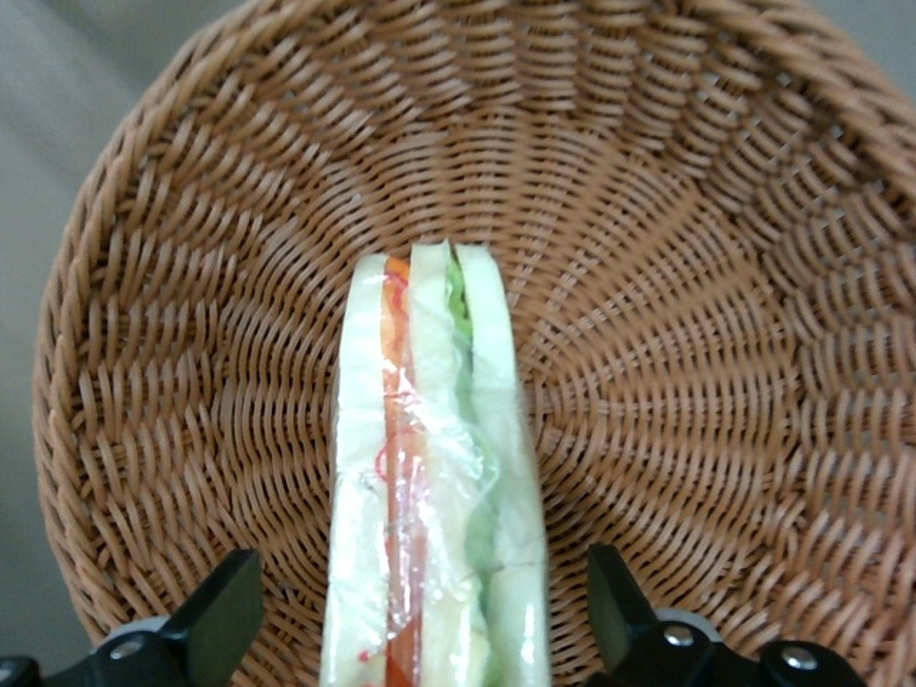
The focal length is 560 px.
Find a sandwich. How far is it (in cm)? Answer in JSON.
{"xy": [437, 501], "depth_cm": 12.7}
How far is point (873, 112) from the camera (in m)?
0.15
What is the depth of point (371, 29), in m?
0.18
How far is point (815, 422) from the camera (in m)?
0.19
